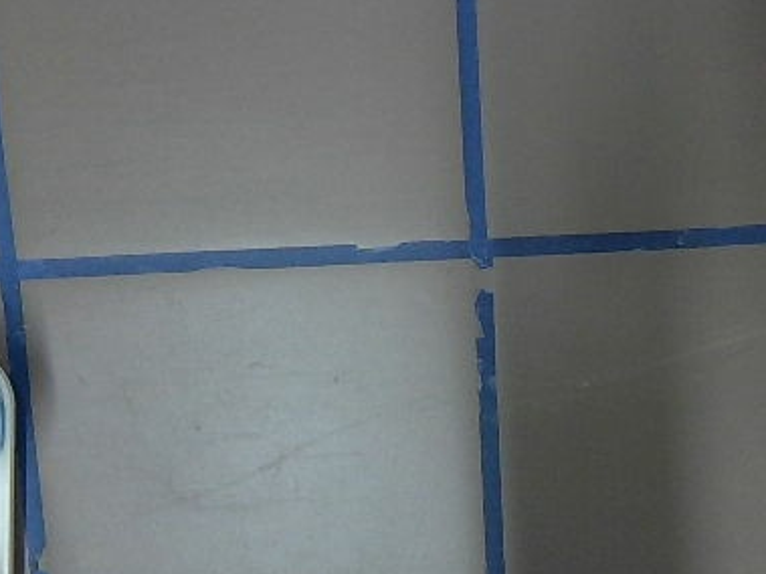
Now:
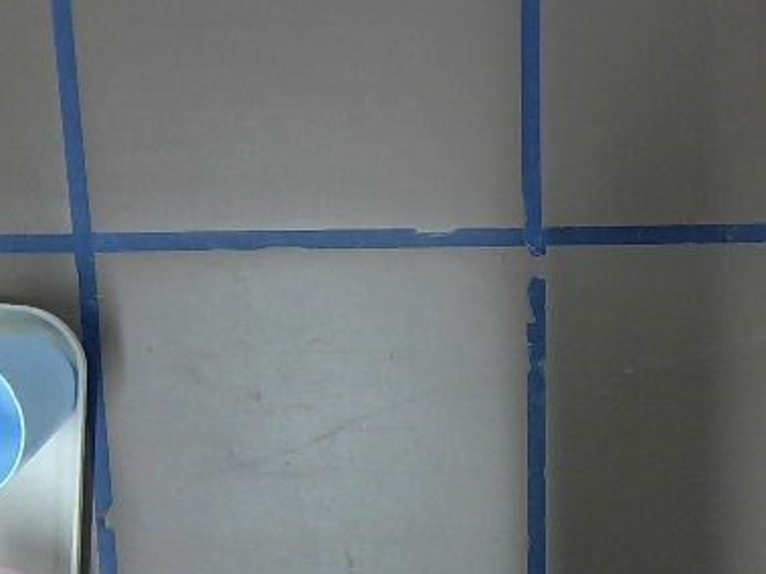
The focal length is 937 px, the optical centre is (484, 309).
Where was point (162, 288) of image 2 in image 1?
[93, 315]
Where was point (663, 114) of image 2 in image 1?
[608, 118]
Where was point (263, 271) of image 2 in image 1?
[199, 294]
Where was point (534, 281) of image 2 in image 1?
[481, 296]
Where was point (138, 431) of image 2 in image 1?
[71, 467]
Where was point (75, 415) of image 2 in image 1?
[3, 452]
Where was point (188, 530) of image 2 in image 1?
[128, 571]
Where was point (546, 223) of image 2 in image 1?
[492, 234]
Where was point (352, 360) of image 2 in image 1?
[295, 384]
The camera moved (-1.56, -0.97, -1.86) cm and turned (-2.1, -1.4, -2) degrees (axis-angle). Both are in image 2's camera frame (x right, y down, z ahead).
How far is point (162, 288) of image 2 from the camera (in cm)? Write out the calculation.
In image 1: (93, 315)
Lens distortion: small
Without the rotation = (93, 315) rotated by (2.1, 1.4, 2) degrees = (120, 268)
Shift in x = 120 - 162 = -42 px
Pixels from centre = 120 - 484 = -364 px
Depth = (focal length * move right - pixels from centre * move ahead) / shift = (937 * (-1.56) - (-364) * (-1.86)) / (-42) = (-1461.72 - 677.04) / (-42) = -2138.76 / (-42) = 50.9 cm
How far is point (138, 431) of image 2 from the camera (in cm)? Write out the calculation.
In image 1: (71, 467)
Lens distortion: small
Without the rotation = (71, 467) rotated by (2.1, 1.4, 2) degrees = (96, 417)
Shift in x = 96 - 138 = -42 px
Pixels from centre = 96 - 484 = -388 px
Depth = (focal length * move right - pixels from centre * move ahead) / shift = (937 * (-1.56) - (-388) * (-1.86)) / (-42) = (-1461.72 - 721.68) / (-42) = -2183.4 / (-42) = 52.0 cm
